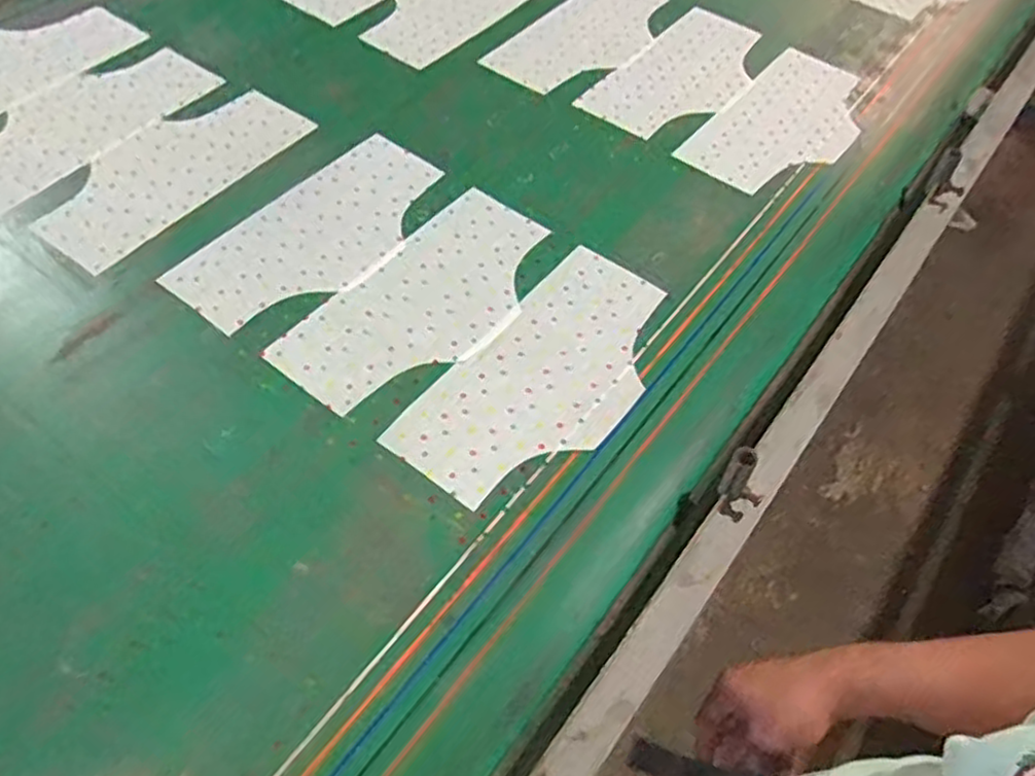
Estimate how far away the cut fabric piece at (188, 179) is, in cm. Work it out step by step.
Opposite edges: (53, 249), (271, 100)
Actual span ~ 31.6 cm
Span in the image = sqrt((271 - 53)**2 + (249 - 100)**2) = 264 px
Focal length ~ 740 px
Distance from the camera = focal length * actual span / span in the image = 740 * 31.6 / 264 = 88.6 cm
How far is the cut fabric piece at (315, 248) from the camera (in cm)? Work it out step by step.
Opposite edges: (201, 317), (430, 164)
Actual span ~ 30.9 cm
Span in the image = sqrt((430 - 201)**2 + (317 - 164)**2) = 275 px
Distance from the camera = focal length * actual span / span in the image = 740 * 30.9 / 275 = 83.1 cm
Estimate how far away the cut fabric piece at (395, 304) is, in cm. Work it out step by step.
Opposite edges: (310, 395), (532, 222)
Actual span ~ 30.0 cm
Span in the image = sqrt((532 - 310)**2 + (395 - 222)**2) = 281 px
Distance from the camera = focal length * actual span / span in the image = 740 * 30.0 / 281 = 79.0 cm
